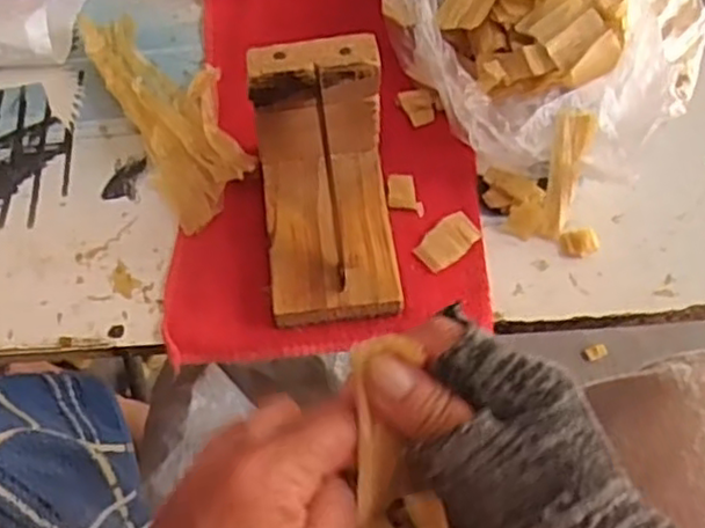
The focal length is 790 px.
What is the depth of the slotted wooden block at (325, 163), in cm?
36.2
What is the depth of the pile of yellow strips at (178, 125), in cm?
44.3
